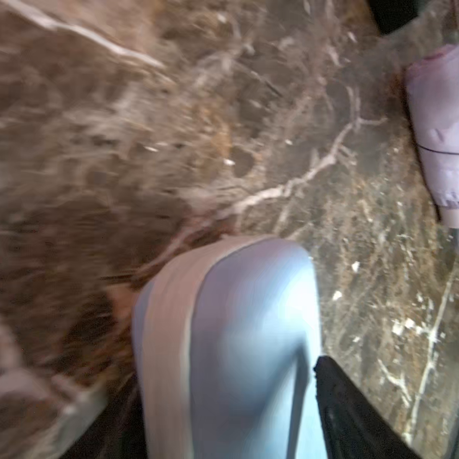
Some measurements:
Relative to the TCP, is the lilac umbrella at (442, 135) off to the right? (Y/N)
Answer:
Y
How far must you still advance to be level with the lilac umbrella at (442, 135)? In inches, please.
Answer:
7 inches from the fingertips.
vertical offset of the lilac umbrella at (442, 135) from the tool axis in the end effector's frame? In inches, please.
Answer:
Shift 2 inches up.
